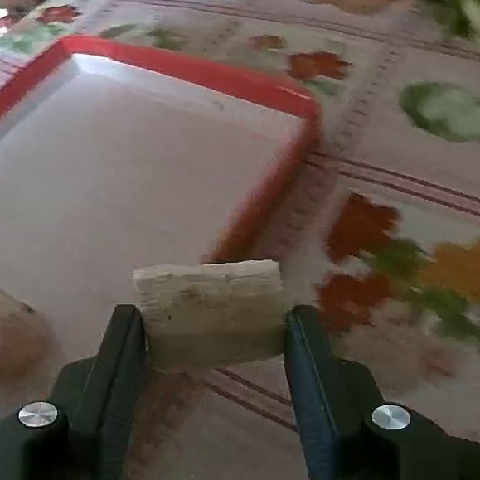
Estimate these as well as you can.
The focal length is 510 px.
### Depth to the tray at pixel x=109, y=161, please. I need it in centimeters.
28.5 centimeters

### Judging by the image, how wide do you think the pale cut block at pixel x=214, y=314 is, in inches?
1.3 inches

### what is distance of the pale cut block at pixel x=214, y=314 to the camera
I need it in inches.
4.6 inches

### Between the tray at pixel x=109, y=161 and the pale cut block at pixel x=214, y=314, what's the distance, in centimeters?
18.4 centimeters

